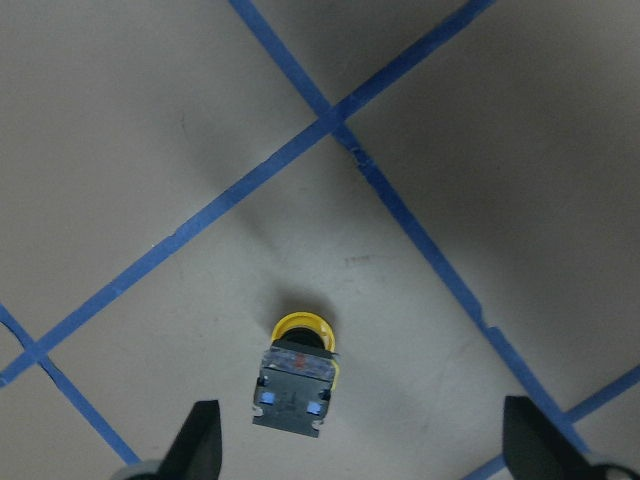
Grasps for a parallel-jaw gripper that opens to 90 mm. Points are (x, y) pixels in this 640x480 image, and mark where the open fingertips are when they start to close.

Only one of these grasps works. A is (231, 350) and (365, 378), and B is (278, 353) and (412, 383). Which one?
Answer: A

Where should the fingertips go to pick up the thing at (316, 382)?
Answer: [[243, 360], [350, 384]]

